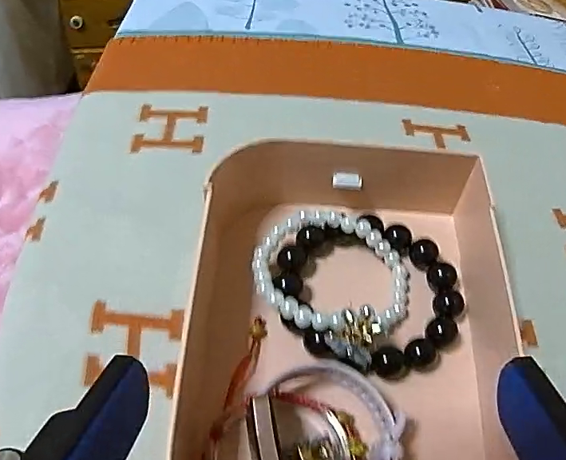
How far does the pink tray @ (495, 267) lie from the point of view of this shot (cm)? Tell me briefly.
It's roughly 20.0 cm from the lens.
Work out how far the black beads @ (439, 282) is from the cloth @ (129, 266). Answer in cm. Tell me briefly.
Approximately 15.4 cm.
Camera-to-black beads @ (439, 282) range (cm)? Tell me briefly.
Somewhere near 22.8 cm.
